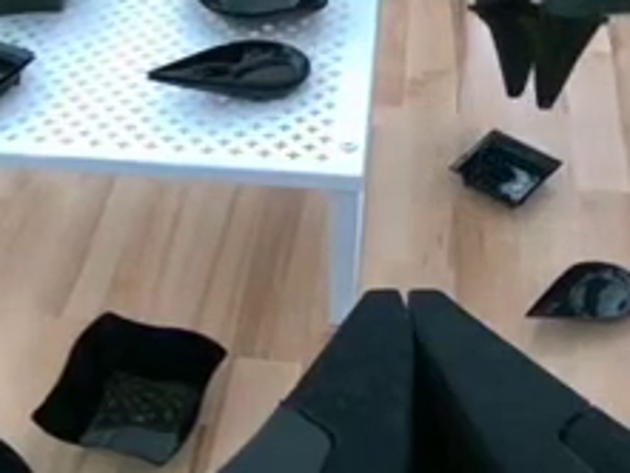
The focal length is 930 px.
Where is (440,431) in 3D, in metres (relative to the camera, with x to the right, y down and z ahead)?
(0.011, 0.018, 0.084)

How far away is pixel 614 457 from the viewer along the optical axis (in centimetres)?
6.7

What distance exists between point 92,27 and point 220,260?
17.7 centimetres

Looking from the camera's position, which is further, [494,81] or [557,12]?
[494,81]

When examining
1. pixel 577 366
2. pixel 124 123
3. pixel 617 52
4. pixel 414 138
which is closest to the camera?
pixel 124 123

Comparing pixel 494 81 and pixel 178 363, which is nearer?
pixel 178 363

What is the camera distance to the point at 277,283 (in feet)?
2.032

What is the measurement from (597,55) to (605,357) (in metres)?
0.335

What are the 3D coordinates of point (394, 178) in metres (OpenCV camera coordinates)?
(0.060, -0.045, 0.696)

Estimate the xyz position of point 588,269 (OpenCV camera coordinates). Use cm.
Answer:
(18.1, 2.1, 61.0)

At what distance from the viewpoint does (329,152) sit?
50.8 centimetres

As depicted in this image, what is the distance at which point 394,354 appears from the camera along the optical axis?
86 millimetres

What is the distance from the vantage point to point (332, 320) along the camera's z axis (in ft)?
1.962

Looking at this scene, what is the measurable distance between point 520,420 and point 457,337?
18 mm

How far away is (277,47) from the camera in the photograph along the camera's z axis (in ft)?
1.795

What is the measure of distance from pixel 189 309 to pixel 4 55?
196mm

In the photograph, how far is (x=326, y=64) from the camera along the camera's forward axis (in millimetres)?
564

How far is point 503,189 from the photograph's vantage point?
0.678m

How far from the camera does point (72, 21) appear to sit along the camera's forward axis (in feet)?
1.951

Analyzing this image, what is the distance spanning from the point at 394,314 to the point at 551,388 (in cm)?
2.2

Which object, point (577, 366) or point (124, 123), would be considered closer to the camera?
point (124, 123)

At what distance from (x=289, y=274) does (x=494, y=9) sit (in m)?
0.241

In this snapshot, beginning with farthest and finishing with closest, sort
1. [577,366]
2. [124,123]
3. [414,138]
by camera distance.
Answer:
[414,138] → [577,366] → [124,123]
